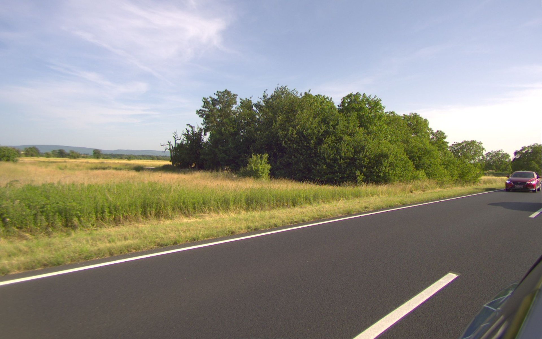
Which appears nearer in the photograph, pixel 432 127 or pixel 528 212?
pixel 528 212

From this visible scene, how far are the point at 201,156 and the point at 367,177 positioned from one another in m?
25.7

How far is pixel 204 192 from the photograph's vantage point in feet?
43.0

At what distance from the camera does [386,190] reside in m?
21.0

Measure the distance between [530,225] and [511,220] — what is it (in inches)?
32.4

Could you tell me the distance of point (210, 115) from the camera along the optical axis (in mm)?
45935

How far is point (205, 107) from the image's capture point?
155 feet

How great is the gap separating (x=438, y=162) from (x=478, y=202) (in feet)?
70.7

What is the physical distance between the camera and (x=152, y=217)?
9822 millimetres

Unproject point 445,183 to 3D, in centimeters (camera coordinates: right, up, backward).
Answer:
(1850, -171, -2906)

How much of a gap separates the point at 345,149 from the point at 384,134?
8.36 metres

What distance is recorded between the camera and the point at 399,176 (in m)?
26.3

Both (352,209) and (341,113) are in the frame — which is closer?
(352,209)

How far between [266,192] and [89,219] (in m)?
7.29

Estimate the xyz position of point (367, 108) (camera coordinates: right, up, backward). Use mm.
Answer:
(11701, 6559, -32863)

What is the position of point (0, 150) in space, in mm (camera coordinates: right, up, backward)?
(-56724, 3301, -59454)

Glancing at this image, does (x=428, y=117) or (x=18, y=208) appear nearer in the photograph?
(x=18, y=208)

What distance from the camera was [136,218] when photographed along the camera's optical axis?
31.4 ft

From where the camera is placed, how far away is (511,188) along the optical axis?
21390 mm

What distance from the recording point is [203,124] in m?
60.5

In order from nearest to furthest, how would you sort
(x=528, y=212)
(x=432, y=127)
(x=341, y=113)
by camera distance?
(x=528, y=212), (x=341, y=113), (x=432, y=127)

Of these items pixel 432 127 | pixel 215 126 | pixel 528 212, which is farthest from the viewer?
pixel 432 127

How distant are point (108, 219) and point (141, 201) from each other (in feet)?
4.35
